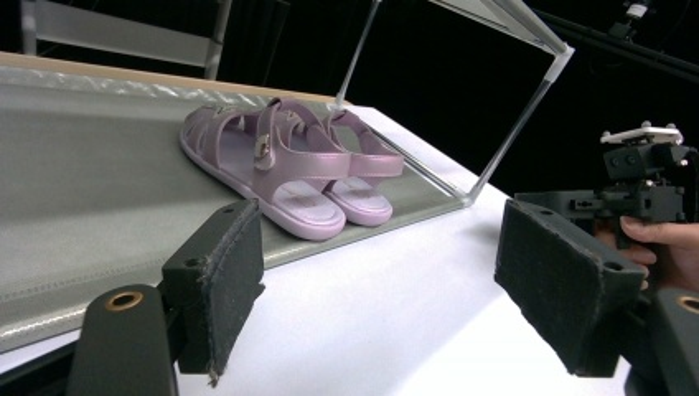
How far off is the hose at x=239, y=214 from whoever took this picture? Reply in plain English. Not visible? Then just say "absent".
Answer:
absent
Where in the image can you see the pink sandals? Not visible? Then just say "absent".
Answer:
x=284, y=169
the spot at x=396, y=126 further than 20 inches from cam
Reply YES or NO.
Answer:
YES
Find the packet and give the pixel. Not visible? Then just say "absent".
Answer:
absent
